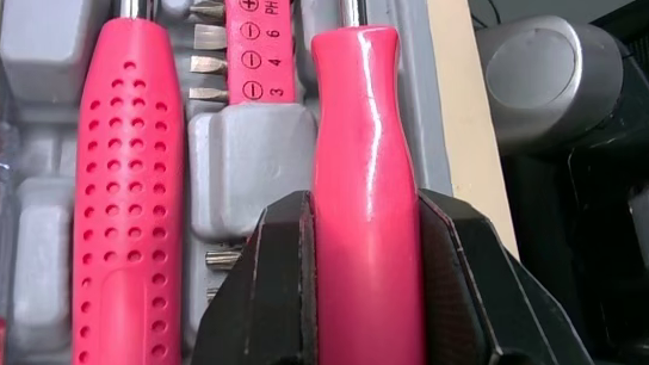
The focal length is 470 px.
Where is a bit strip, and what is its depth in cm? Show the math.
Position in the image: (242, 19)
Opposite edges: (226, 19), (290, 16)
Size in pixels = sqrt((290 - 226)^2 + (19 - 16)^2) = 64 px
True size: about 1.6 cm
Distance from the camera = focal length * true size / size in pixels = 470 * 1.6 / 64 = 11.8 cm
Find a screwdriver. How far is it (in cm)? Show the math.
Position in the image: (362, 191)
Opposite edges: (311, 204), (418, 201)
Size in pixels = sqrt((418 - 311)^2 + (204 - 201)^2) = 107 px
True size: about 2.0 cm
Distance from the camera = focal length * true size / size in pixels = 470 * 2.0 / 107 = 8.8 cm
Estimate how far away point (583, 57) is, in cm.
28.5
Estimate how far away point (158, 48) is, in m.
0.102
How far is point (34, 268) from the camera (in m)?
0.091
